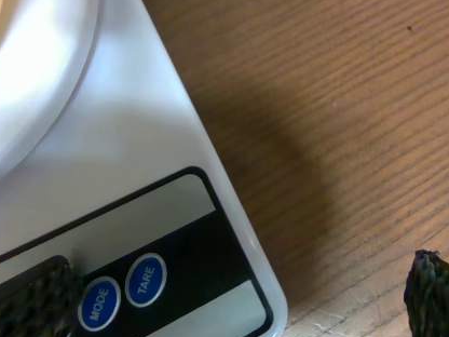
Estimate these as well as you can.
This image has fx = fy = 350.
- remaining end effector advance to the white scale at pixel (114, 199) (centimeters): 1.3
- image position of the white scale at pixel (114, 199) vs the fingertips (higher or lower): higher
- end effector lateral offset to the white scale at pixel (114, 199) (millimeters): left: 36
